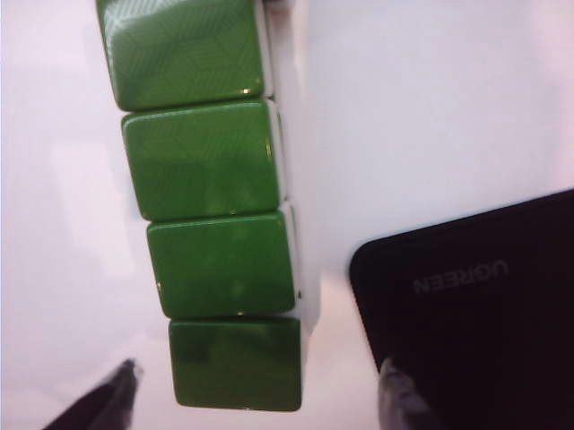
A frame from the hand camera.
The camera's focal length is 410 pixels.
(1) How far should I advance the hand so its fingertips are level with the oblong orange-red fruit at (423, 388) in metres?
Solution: oblong orange-red fruit not visible
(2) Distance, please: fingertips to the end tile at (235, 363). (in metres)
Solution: 0.041
